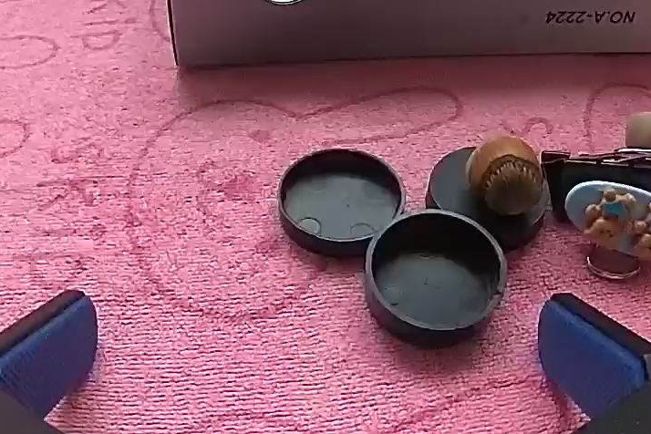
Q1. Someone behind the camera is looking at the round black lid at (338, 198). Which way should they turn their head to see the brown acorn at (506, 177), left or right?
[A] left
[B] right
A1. B

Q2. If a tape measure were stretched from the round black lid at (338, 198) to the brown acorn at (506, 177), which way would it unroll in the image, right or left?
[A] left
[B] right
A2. B

